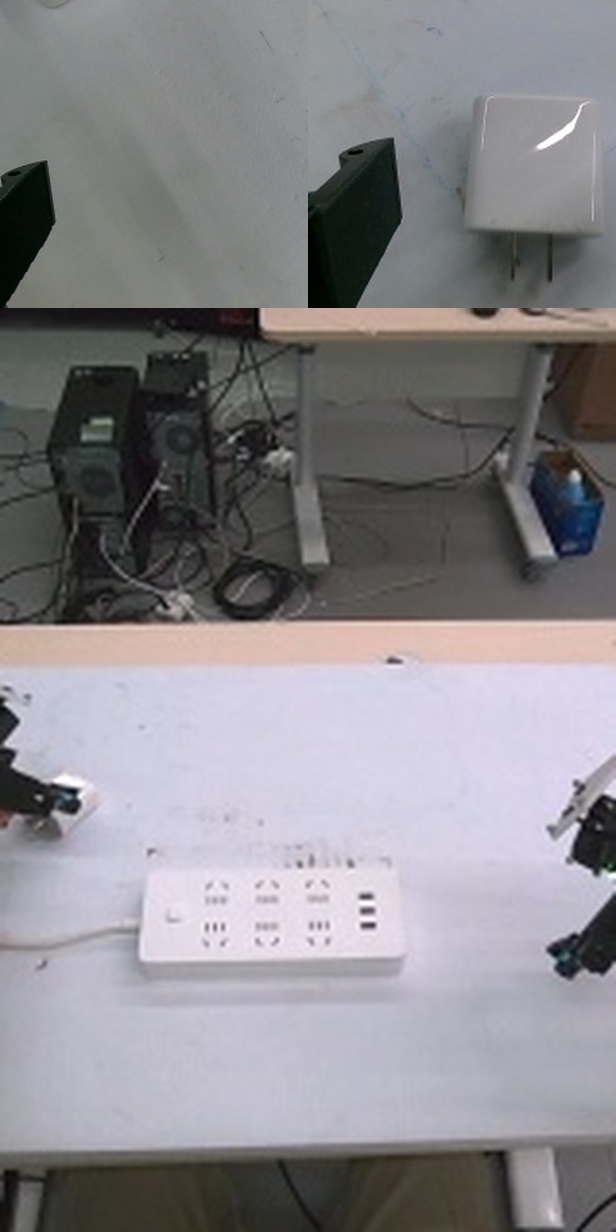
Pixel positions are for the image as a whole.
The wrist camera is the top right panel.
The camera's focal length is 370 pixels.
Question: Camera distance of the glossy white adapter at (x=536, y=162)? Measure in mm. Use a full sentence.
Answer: The camera's distance to the glossy white adapter at (x=536, y=162) comes out to 126 mm.

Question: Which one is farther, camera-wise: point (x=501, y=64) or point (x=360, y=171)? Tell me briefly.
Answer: For point (x=501, y=64) versus point (x=360, y=171), the deeper object is point (x=501, y=64).

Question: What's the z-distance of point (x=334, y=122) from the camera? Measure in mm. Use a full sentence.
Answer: From the viewpoint of this photo, point (x=334, y=122) is 168 mm away.

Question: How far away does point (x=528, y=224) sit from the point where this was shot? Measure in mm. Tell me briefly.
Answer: In camera coordinates, point (x=528, y=224) has a depth of 120 mm.

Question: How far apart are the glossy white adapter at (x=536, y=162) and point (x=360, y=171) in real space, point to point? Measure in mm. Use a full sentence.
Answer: The glossy white adapter at (x=536, y=162) and point (x=360, y=171) are 61 mm apart.

